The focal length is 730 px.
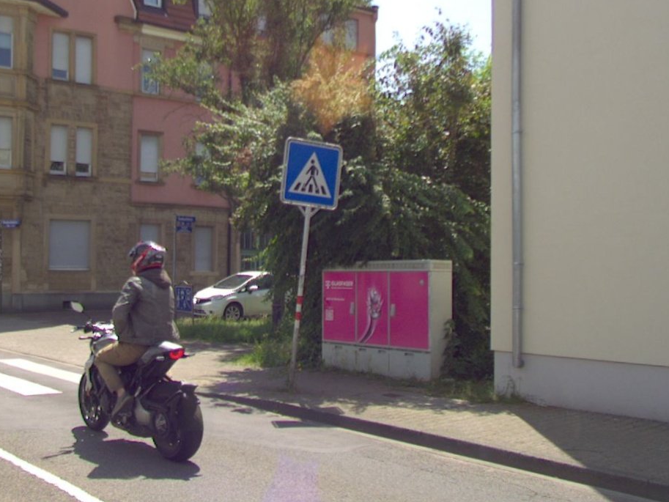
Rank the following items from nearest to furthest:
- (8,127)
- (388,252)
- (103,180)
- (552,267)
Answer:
(552,267) < (388,252) < (8,127) < (103,180)

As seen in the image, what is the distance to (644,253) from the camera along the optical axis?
801cm

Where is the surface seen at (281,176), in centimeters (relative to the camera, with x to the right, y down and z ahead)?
(-83, -109, 1110)

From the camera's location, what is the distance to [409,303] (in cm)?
1014

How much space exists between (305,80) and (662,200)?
485cm

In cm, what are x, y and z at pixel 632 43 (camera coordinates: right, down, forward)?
(303, -208, 812)

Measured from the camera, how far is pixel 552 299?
8.67 m

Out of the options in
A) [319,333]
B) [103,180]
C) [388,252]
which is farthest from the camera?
[103,180]

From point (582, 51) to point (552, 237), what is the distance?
1993 mm

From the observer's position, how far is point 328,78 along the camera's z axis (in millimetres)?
11156

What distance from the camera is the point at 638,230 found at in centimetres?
806

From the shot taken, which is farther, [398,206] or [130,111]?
[130,111]

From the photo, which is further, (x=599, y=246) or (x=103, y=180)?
(x=103, y=180)

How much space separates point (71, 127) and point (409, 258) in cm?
1931

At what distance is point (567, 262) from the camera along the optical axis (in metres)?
8.57

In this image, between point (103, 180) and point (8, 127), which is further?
point (103, 180)

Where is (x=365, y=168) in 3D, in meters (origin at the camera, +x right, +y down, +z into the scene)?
(0.41, -1.12, 10.45)

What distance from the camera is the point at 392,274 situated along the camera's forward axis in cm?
1036

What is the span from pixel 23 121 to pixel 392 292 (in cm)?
1890

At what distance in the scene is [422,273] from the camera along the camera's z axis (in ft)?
32.9

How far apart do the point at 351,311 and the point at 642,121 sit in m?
4.57

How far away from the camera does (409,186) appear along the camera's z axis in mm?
10649

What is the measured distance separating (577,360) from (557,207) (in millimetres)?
1654
